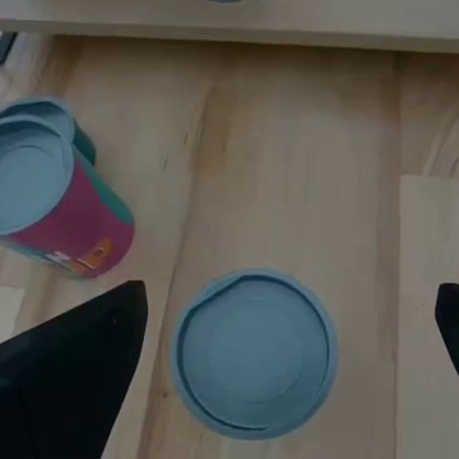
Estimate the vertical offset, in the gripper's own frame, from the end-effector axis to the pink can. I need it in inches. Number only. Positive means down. -0.3
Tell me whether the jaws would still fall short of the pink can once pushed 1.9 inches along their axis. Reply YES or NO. YES
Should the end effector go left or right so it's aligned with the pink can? left
